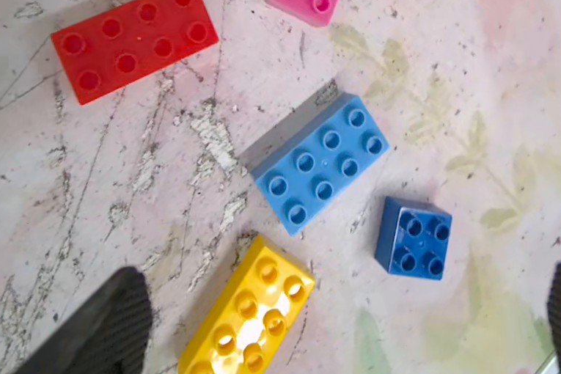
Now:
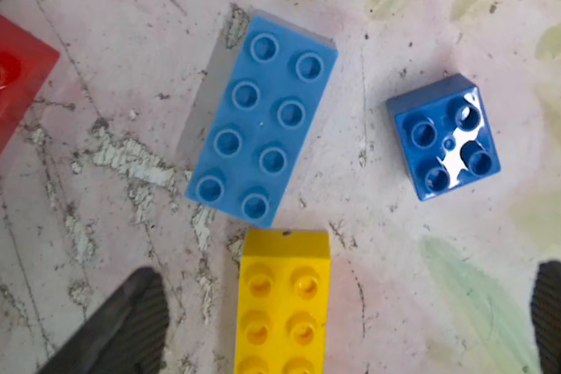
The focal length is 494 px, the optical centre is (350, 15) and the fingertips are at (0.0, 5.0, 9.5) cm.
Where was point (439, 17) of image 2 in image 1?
[439, 163]
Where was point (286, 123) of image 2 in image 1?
[344, 171]
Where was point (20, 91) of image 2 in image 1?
[192, 51]
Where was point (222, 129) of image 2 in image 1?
[306, 151]
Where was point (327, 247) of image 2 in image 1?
[311, 274]
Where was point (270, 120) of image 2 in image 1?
[334, 163]
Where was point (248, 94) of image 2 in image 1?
[332, 140]
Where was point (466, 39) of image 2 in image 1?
[447, 186]
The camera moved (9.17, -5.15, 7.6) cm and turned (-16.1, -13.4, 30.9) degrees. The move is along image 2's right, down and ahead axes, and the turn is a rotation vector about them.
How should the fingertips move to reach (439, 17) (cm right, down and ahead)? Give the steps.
In image 1: (439, 163)
Lens distortion: small
Without the rotation = (439, 163) rotated by (16.1, 13.4, -30.9) degrees = (588, -69)
Shift in x = 588 − 439 = 149 px
Pixels from centre = 588 − 350 = 238 px
Depth = (focal length × move right − pixels from centre × move ahead) ÷ shift = (494 × 9.17 − 238 × 7.6) ÷ 149 = (4529.98 − 1808.8) ÷ 149 = 2721.18 ÷ 149 = 18.3 cm
Right of the camera = (x − centre x) × depth ÷ focal length = (439 − 350) × 18.3 ÷ 494 = 3.3 cm
Down from the camera = (y − centre y) × depth ÷ focal length = (17 − 15) × 18.3 ÷ 494 = 0.1 cm
From the fingertips = (right, down, depth) − fingertips = (3.3, 0.1, 18.3) − (0.0, 5.0, 9.5) = (3.3, -4.9, 8.8) cm
Is that point where the fingertips would close? no
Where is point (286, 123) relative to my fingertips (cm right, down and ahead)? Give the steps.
In image 1: (344, 171)
Lens distortion: small
Without the rotation = (344, 171) rotated by (16.1, 13.4, -30.9) degrees = (499, -13)
Shift in x = 499 − 286 = 213 px
Pixels from centre = 499 − 350 = 149 px
Depth = (focal length × move right − pixels from centre × move ahead) ÷ shift = (494 × 9.17 − 149 × 7.6) ÷ 213 = (4529.98 − 1132.4) ÷ 213 = 3397.58 ÷ 213 = 16.0 cm
Right of the camera ≈ -2.1 cm
Down from the camera ≈ 3.3 cm
From the fingertips = (right, down, depth) − fingertips = (-2.1, 3.3, 16.0) − (0.0, 5.0, 9.5) = (-2.1, -1.7, 6.5) cm
Is that point where the fingertips would close? no
